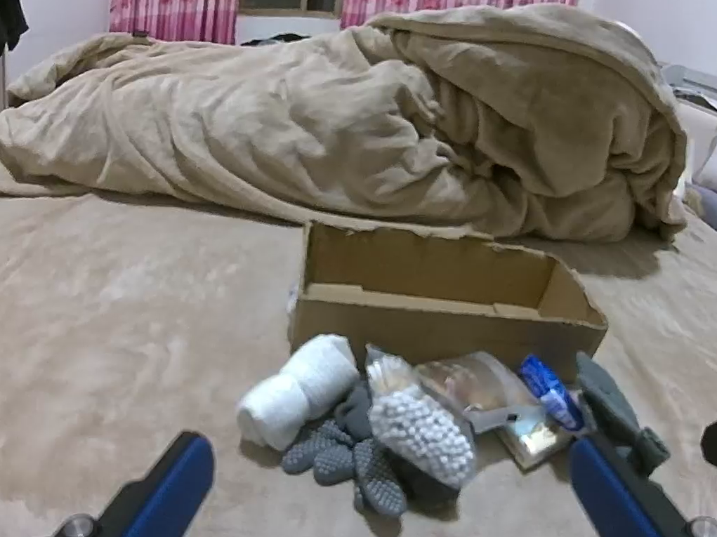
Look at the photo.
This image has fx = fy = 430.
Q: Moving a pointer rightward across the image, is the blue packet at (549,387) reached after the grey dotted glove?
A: yes
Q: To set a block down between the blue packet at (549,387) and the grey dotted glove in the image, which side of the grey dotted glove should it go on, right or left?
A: right
